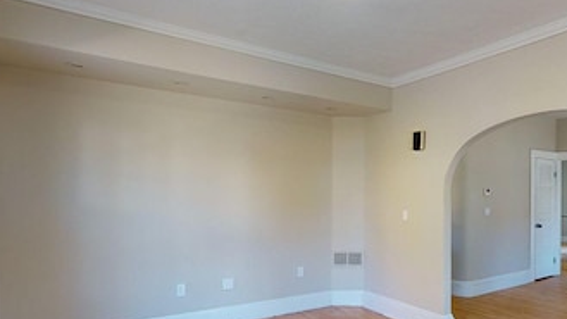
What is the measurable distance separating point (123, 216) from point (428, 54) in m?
3.18

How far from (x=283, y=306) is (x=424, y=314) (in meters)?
1.62

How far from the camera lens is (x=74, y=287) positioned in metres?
4.02

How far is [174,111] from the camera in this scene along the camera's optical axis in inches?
176

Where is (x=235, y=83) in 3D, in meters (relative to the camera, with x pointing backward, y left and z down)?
(-3.98, 0.37, -0.65)

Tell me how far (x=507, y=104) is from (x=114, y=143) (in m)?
3.50

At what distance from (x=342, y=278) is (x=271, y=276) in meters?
0.93

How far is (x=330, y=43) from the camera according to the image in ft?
12.3

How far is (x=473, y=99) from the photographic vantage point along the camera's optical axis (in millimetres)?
3776

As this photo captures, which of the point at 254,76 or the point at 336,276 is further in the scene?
the point at 336,276

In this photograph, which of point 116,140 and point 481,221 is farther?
point 481,221

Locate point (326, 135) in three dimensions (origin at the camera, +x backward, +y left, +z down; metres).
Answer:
(-5.29, -0.58, -0.28)

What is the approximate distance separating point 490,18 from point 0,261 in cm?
422

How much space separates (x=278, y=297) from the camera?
16.0 feet

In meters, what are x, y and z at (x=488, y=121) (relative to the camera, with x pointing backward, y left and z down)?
(-3.58, -1.84, -0.34)

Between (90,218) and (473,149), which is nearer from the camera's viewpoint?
(90,218)

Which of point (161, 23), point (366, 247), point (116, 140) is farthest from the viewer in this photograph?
point (366, 247)

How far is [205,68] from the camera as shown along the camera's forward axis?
379cm

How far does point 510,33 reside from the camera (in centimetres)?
327

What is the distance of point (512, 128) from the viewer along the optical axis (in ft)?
20.5

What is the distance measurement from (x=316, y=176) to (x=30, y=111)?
9.15 feet

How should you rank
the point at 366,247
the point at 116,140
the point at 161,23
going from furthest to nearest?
the point at 366,247 → the point at 116,140 → the point at 161,23

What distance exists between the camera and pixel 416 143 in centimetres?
440
